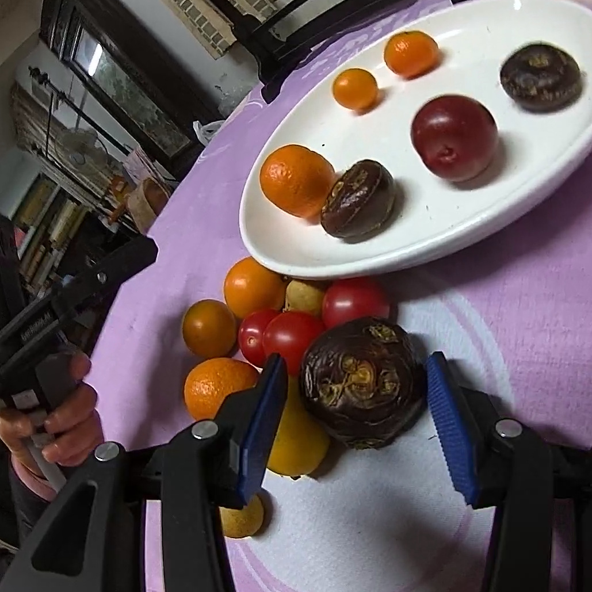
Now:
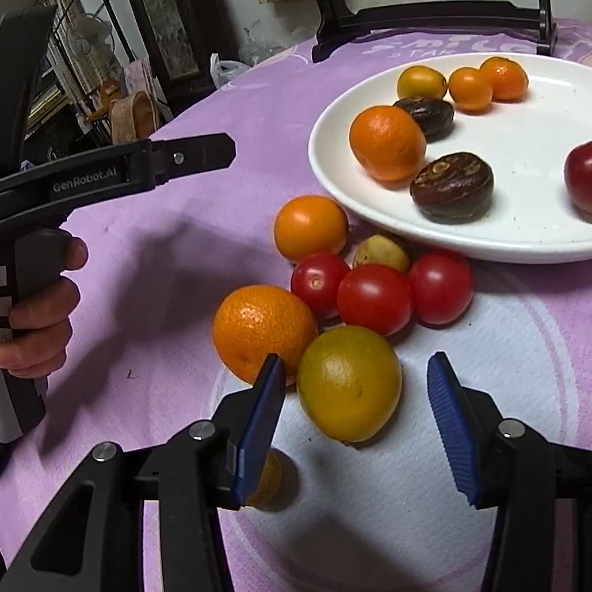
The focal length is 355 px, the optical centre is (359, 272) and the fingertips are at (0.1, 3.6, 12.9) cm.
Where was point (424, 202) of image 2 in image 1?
[330, 230]
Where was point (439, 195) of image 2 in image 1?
[334, 221]
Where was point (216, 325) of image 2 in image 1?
[186, 402]
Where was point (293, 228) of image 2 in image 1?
[234, 294]
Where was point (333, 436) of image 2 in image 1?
[279, 474]
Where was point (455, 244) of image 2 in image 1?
[351, 270]
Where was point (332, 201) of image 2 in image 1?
[255, 260]
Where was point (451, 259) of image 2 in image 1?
[355, 283]
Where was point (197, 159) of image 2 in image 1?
[119, 271]
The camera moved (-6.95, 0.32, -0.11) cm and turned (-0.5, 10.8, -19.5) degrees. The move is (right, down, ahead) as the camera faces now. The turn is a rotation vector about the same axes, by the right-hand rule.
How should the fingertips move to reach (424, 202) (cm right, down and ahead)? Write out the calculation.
Same point in image 1: (330, 230)
Lens distortion: small
Without the rotation = (330, 230) rotated by (0.5, -10.8, 19.5) degrees = (279, 207)
Shift in x = 279 - 424 = -145 px
Pixels from centre = 279 - 359 = -80 px
Depth = (focal length * move right - pixels from centre * move ahead) / shift = (355 * (-6.95) - (-80) * (-0.11)) / (-145) = (-2467.25 - 8.8) / (-145) = -2476.05 / (-145) = 17.1 cm
Right of the camera = (x - centre x) * depth / focal length = (424 - 359) * 17.1 / 355 = 3.1 cm
Down from the camera = (y - centre y) * depth / focal length = (202 - 272) * 17.1 / 355 = -3.4 cm
Offset = (right, down, depth) - fingertips = (3.1, -3.4, 17.1) - (0.1, 3.6, 12.9) = (3.0, -7.0, 4.2) cm
Between the fingers? no
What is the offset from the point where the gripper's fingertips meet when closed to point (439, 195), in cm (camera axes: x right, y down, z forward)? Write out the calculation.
Same point in image 1: (334, 221)
Lens distortion: small
Without the rotation = (334, 221) rotated by (0.5, -10.8, 19.5) degrees = (286, 199)
Shift in x = 286 - 439 = -153 px
Pixels from centre = 286 - 359 = -73 px
Depth = (focal length * move right - pixels from centre * move ahead) / shift = (355 * (-6.95) - (-73) * (-0.11)) / (-153) = (-2467.25 - 8.03) / (-153) = -2475.28 / (-153) = 16.2 cm
Right of the camera: about 3.8 cm
Down from the camera: about -3.6 cm
Offset = (right, down, depth) - fingertips = (3.8, -3.6, 16.2) - (0.1, 3.6, 12.9) = (3.7, -7.2, 3.3) cm
Between the fingers? no
